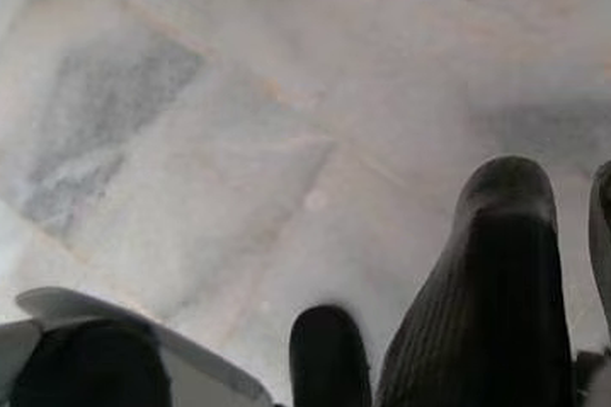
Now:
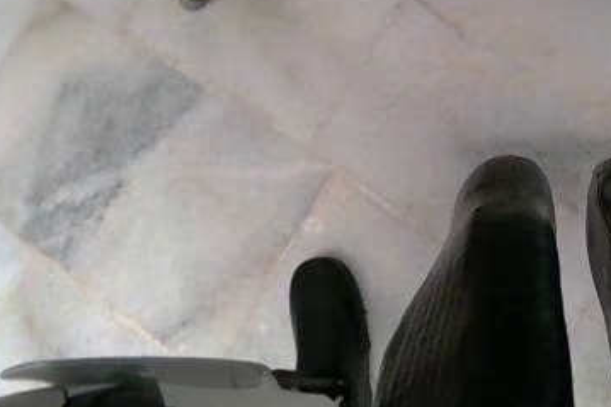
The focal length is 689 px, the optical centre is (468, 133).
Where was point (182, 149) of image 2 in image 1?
[184, 122]
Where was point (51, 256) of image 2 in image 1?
[53, 234]
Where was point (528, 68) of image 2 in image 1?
[542, 30]
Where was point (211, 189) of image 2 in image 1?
[213, 163]
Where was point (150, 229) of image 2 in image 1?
[151, 205]
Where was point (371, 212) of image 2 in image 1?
[378, 184]
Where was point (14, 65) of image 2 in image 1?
[16, 41]
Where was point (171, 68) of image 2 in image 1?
[171, 40]
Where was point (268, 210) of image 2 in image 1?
[270, 184]
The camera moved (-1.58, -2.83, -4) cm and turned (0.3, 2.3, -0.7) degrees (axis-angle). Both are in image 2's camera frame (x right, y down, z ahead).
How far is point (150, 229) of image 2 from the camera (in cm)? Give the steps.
In image 1: (151, 205)
Lens distortion: small
With the camera's turn undone = (151, 205) rotated by (-0.3, -2.3, 0.7) degrees = (116, 206)
Parallax in x = 116 - 150 = -34 px
Pixels from centre = 116 - 468 = -352 px
Depth = (focal length * move right - pixels from centre * move ahead) / parallax = (689 * (-1.58) - (-352) * (-4)) / (-34) = (-1088.62 - 1408) / (-34) = -2496.62 / (-34) = 73.4 cm
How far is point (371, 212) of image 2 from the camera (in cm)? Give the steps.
In image 1: (378, 184)
Lens distortion: small
With the camera's turn undone = (378, 184) rotated by (-0.3, -2.3, 0.7) degrees = (349, 187)
Parallax in y = 187 - 212 = -25 px
Pixels from centre = 187 - 133 = 54 px
Depth = (focal length * move down - pixels from centre * move ahead) / parallax = (689 * (-2.83) - 54 * (-4)) / (-25) = (-1949.87 - (-216)) / (-25) = -1733.87 / (-25) = 69.4 cm
